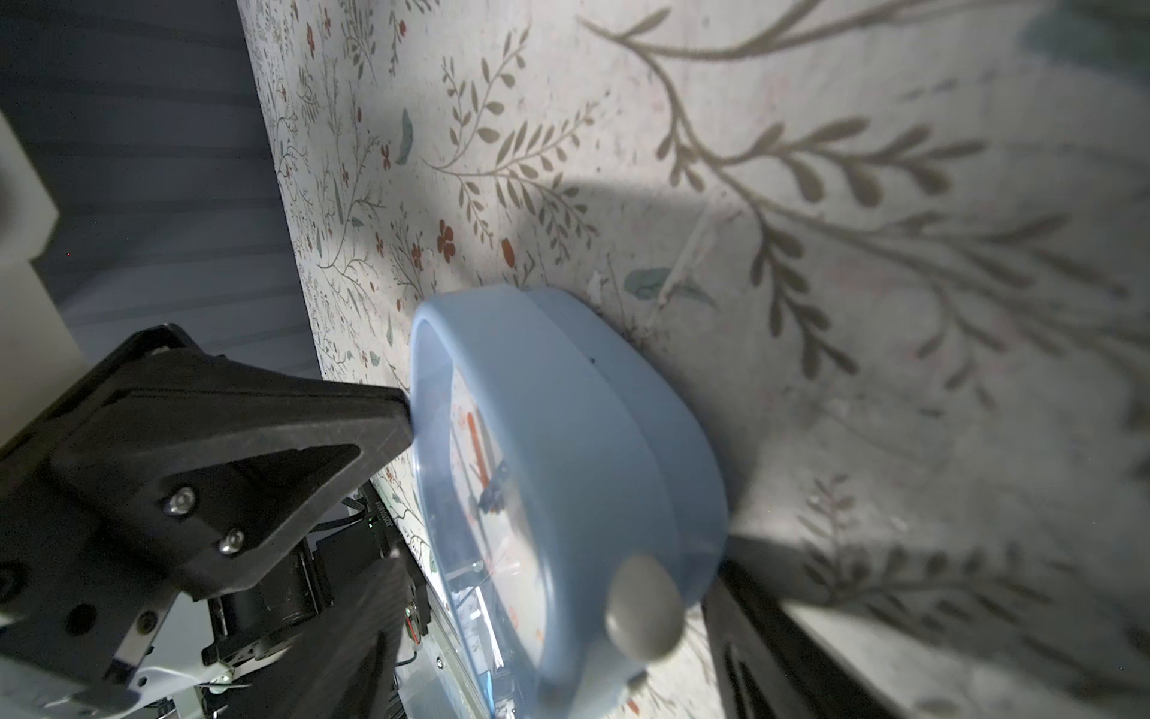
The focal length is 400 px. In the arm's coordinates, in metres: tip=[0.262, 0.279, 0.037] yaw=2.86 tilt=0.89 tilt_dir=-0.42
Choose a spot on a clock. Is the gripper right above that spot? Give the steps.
Clock: pixel (572, 495)
Going straight down, the gripper lands at: (648, 518)
Gap right in the image ~ 0.012 m (measured in the arm's xy plane; from this camera angle, the point appears left of the landing spot)
Gap up in the image ~ 0.035 m
Image right, in the arm's axes = (cos(yaw), sin(yaw)) = (cos(2.86), sin(2.86)) = (-0.961, 0.278)
Image up, in the arm's axes = (-sin(yaw), cos(yaw)) = (-0.278, -0.961)
Move = gap right * image right + gap up * image up = 0.012 * (-0.961, 0.278) + 0.035 * (-0.278, -0.961) = (-0.021, -0.030) m
New position = tip + move = (0.262, 0.279) + (-0.021, -0.030) = (0.241, 0.249) m
Distance to move = sqrt((-0.021)**2 + (-0.030)**2) = 0.037 m
Lined up (within 0.02 m)? 0.037 >= 0.02, so no
